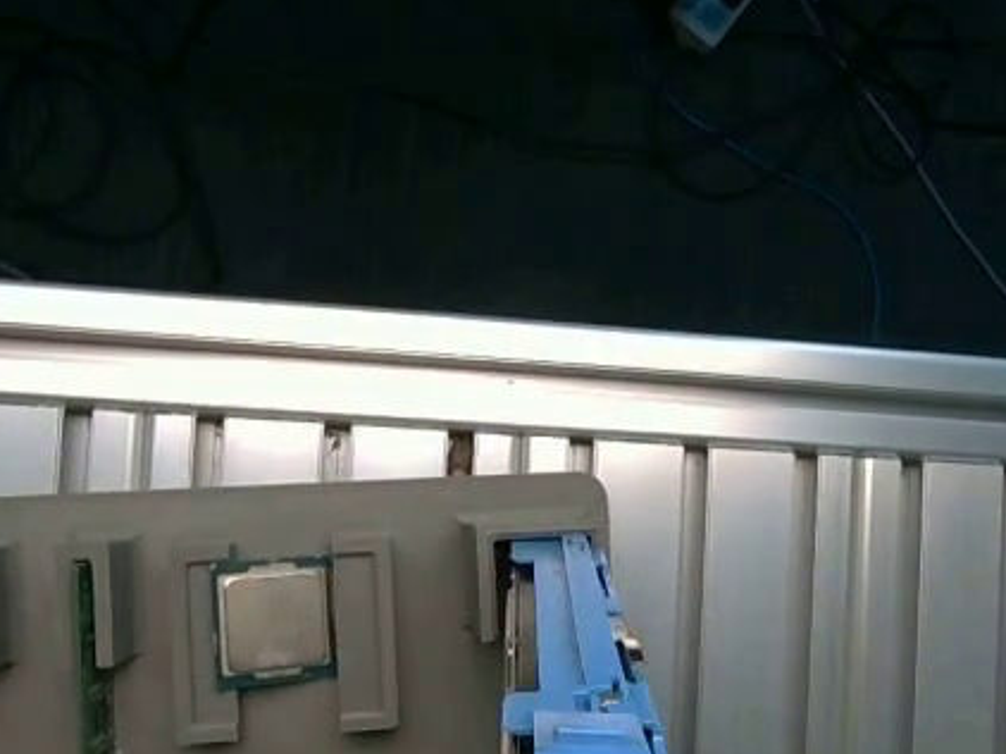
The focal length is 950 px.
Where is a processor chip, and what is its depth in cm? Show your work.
Pixel: (272, 604)
Endpoints: (269, 561), (276, 683)
Size in the image = sqrt((276 - 269)^2 + (683 - 561)^2) = 122 px
Physical size ≈ 3.7 cm
Distance = focal length * physical size / size in the image = 950 * 3.7 / 122 = 28.8 cm
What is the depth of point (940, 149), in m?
1.255
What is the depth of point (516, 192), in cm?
117.1
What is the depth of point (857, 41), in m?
1.239
